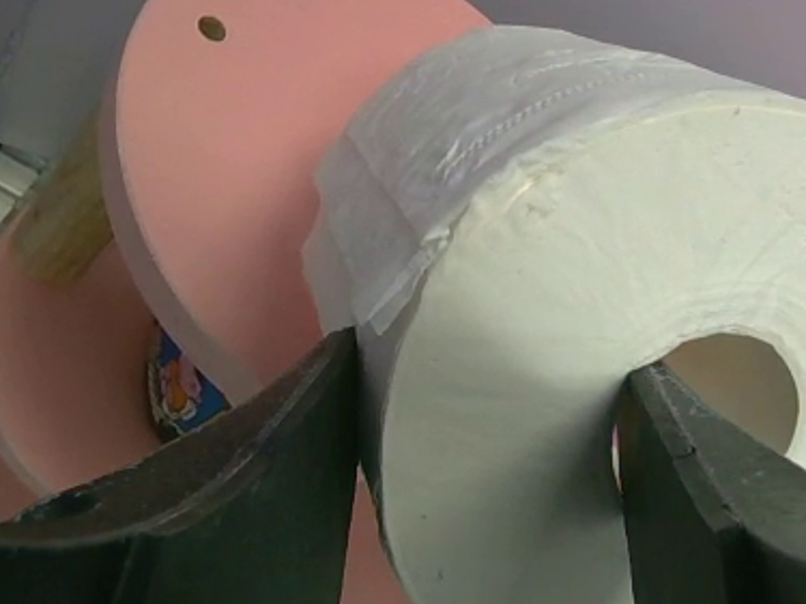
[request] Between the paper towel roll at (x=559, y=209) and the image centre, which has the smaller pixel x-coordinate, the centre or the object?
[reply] the centre
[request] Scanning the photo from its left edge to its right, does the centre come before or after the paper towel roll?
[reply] before
